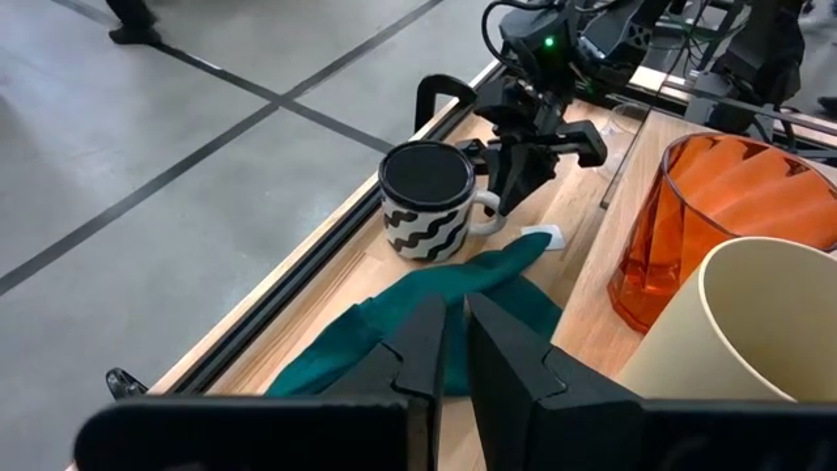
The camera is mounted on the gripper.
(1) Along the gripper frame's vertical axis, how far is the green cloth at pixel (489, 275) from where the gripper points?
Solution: 12.3 cm down
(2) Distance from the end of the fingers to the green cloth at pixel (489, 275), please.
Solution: around 31.9 cm
